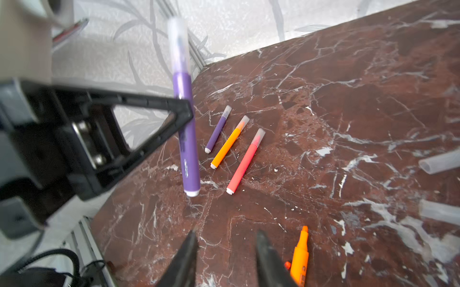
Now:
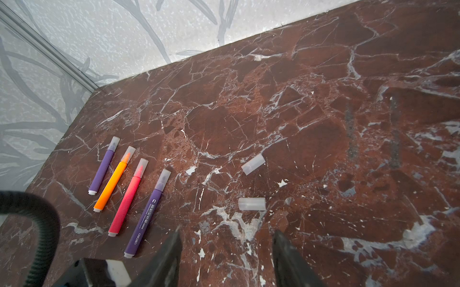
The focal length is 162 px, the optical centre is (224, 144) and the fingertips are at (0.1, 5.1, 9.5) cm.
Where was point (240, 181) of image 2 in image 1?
[414, 179]
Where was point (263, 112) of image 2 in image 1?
[458, 94]
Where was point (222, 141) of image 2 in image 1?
[374, 125]
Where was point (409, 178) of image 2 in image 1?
out of view
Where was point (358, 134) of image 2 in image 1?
out of view
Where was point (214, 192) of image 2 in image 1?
[365, 183]
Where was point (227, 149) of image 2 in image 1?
[386, 136]
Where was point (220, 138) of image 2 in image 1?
[370, 122]
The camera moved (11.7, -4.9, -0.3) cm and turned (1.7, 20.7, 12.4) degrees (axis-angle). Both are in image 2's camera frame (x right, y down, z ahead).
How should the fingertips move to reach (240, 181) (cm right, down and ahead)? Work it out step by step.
Same point in image 1: (414, 179)
Lens distortion: small
With the camera's turn undone = (414, 179) rotated by (-1.7, -20.7, -12.4) degrees = (316, 149)
Parallax in x = 316 - 240 = 76 px
Pixels from centre = 316 - 224 = 92 px
Depth = (focal length * move right - pixels from centre * move ahead) / parallax = (162 * 11.7 - 92 * (-0.3)) / 76 = (1895.4 - (-27.6)) / 76 = 1923 / 76 = 25.3 cm
Right of the camera ≈ 2.4 cm
Down from the camera ≈ 5.4 cm
Offset = (right, down, depth) - fingertips = (2.4, 5.4, 25.3) - (0.1, 5.1, 9.5) = (2.3, 0.3, 15.8) cm
Would closing now pinch that exact spot? no
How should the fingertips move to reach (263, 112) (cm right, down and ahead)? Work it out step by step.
Same point in image 1: (458, 94)
Lens distortion: small
With the camera's turn undone = (458, 94) rotated by (-1.7, -20.7, -12.4) degrees = (325, 85)
Parallax in x = 325 - 263 = 62 px
Pixels from centre = 325 - 224 = 101 px
Depth = (focal length * move right - pixels from centre * move ahead) / parallax = (162 * 11.7 - 101 * (-0.3)) / 62 = (1895.4 - (-30.3)) / 62 = 1925.7 / 62 = 31.1 cm
Right of the camera ≈ 7.5 cm
Down from the camera ≈ -5.9 cm
Offset = (right, down, depth) - fingertips = (7.5, -5.9, 31.1) - (0.1, 5.1, 9.5) = (7.4, -11.0, 21.6) cm
Would closing now pinch that exact spot? no
